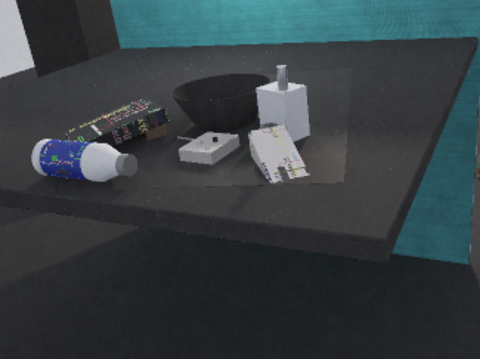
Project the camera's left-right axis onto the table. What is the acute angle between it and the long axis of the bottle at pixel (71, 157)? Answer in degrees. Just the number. 28
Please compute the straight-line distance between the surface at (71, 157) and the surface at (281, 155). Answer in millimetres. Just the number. 287
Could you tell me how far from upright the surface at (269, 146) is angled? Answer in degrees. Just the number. 70
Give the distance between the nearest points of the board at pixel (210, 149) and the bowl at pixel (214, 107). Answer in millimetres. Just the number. 32
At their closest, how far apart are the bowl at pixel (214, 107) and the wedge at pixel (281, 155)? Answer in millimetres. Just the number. 98
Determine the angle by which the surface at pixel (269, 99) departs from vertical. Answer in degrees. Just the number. 1
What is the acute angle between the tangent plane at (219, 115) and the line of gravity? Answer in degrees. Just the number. 28
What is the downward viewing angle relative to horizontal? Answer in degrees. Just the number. 24
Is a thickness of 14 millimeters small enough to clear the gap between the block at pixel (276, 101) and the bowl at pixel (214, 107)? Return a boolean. True
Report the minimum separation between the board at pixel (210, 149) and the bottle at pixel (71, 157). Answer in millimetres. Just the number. 72
